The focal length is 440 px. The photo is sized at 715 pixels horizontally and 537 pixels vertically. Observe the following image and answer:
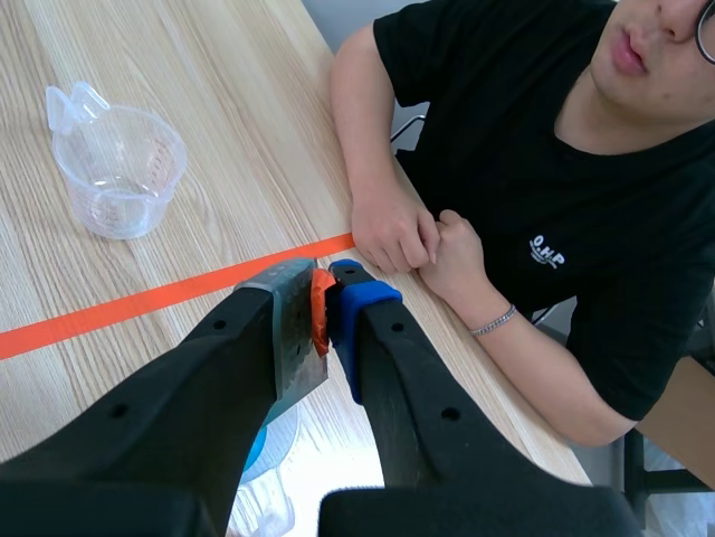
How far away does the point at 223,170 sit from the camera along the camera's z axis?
487mm

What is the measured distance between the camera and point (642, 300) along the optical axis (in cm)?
51.2

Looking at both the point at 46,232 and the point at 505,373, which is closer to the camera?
the point at 46,232

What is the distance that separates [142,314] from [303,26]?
524 mm

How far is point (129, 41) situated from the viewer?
0.497 m

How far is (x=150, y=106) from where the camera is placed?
1.554 ft

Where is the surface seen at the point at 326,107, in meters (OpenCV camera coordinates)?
(-0.053, -0.225, 0.621)

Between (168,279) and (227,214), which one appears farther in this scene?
(227,214)

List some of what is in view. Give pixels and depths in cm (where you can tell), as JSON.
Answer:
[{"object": "empty cup", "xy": [115, 168], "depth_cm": 40.4}, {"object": "metal sheet", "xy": [298, 344]}]

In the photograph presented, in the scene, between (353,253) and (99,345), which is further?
(353,253)

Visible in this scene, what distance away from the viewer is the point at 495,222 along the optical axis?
1.989 feet

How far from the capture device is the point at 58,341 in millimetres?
337

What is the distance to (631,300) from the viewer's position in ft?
1.707

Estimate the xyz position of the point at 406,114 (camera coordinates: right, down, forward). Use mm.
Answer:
(88, -317, 915)

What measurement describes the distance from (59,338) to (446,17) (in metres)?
0.563

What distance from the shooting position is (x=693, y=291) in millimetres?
494

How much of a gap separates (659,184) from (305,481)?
49.1 cm

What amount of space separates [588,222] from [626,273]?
7.7 centimetres
